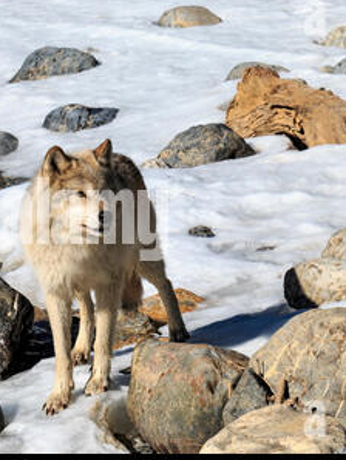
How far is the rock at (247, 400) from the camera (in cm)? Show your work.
Edges: (221, 417), (272, 393)
True span: about 34.4 cm
Span in the image = sqrt((272 - 221)^2 + (417 - 393)^2) = 56 px
Focal length: about 810 px
Depth = focal length * true span / span in the image = 810 * 34.4 / 56 = 497.6 cm
